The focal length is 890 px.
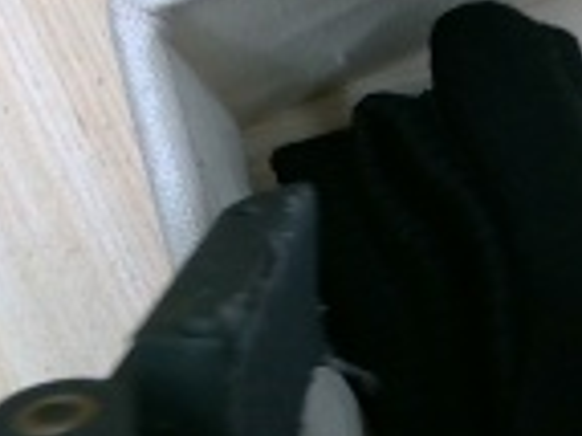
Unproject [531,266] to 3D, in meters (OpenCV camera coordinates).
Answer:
(0.038, 0.008, 0.135)

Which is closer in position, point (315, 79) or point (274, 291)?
point (274, 291)

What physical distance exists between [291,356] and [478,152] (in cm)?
7.0

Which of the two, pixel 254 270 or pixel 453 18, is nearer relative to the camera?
pixel 254 270

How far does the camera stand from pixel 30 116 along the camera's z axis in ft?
0.719

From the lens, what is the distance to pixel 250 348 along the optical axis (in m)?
0.073

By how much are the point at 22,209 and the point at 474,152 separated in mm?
117

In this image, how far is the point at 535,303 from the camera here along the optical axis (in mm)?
133

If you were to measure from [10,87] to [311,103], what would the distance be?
7.2cm

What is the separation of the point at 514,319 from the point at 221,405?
75 mm

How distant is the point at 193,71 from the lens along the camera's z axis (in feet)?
0.447

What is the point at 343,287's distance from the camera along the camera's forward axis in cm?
15.8

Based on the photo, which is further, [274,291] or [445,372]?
[445,372]

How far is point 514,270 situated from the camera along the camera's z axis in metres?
0.137

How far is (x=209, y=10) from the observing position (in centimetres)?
12.0

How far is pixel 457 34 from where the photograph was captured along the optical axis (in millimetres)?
151

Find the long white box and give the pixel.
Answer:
(205, 99)

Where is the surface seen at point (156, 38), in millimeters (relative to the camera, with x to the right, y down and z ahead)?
(-16, -22, 110)
